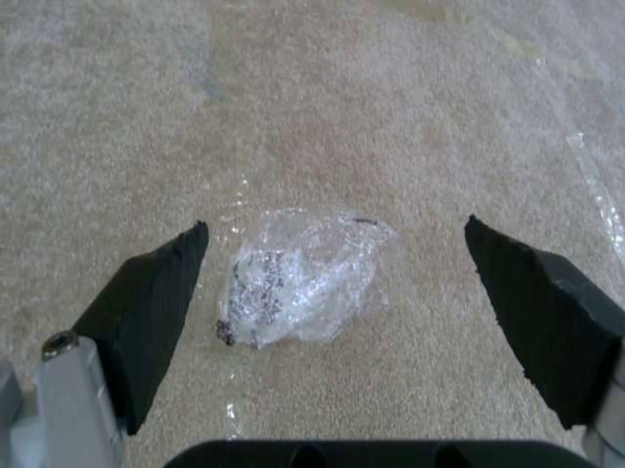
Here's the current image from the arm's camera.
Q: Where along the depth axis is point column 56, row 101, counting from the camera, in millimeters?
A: 288 millimeters
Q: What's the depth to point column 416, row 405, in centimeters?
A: 28.2 centimeters
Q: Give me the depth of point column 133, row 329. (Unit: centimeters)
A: 7.2 centimeters
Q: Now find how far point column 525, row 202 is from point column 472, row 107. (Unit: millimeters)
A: 130 millimeters
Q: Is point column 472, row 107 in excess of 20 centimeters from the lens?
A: yep
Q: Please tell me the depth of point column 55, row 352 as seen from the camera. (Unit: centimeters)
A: 6.1 centimeters
